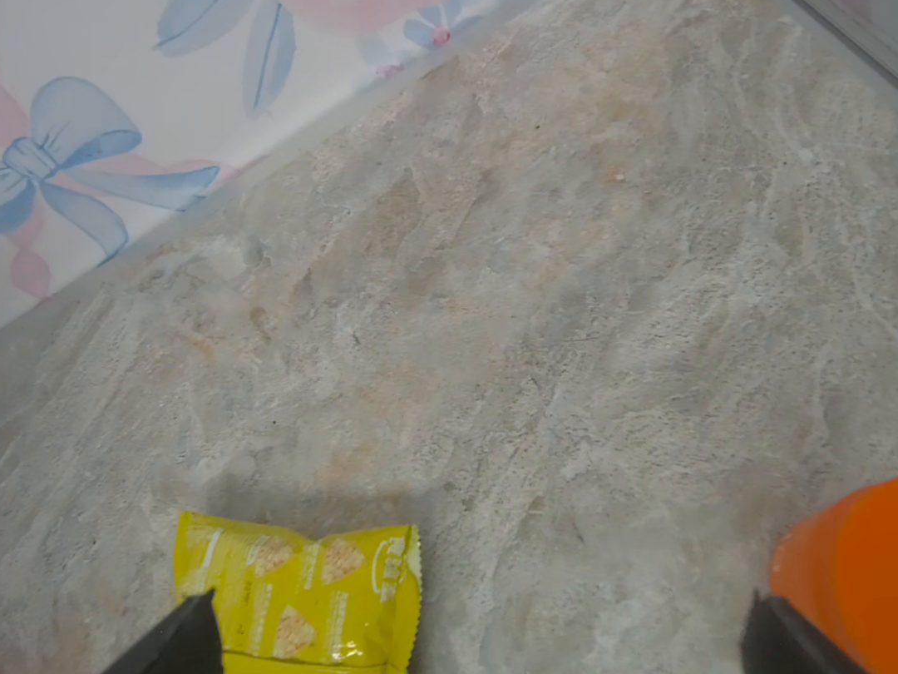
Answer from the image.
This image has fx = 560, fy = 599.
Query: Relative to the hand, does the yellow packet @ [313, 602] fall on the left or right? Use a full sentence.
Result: For alignment with the yellow packet @ [313, 602], the direction of travel is left.
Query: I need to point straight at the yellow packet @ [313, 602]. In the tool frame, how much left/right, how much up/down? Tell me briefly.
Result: It's 73mm left and 131mm down.
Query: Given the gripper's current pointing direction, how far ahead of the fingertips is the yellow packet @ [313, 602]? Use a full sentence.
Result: In the pointing direction, the distance still to close between the jaws and the yellow packet @ [313, 602] is 105mm.
